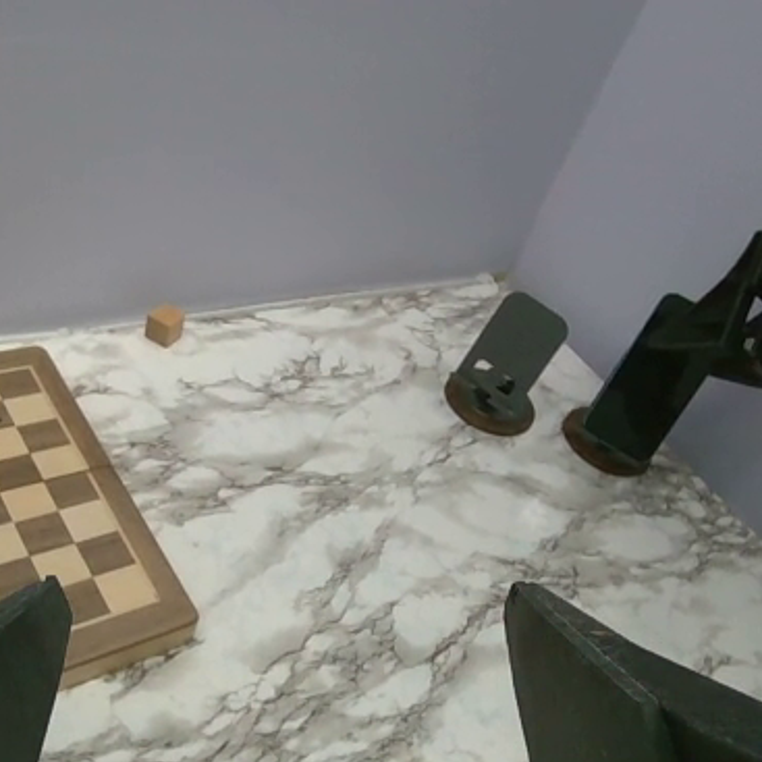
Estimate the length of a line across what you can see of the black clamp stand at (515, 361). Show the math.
Physical size ≈ 12.7 cm
Endpoints: (473, 425), (551, 309)
Apparent size = √((551 - 473)² + (425 - 309)²) = 140 px
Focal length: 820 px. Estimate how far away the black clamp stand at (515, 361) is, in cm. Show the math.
Depth = focal length × physical size / apparent size = 820 × 12.7 / 140 = 74.4 cm
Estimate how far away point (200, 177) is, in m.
0.689
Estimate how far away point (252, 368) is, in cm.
75.5
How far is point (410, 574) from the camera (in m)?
0.637
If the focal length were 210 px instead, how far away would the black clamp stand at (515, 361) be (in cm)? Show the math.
Depth = focal length × physical size / apparent size = 210 × 12.7 / 140 = 19.1 cm
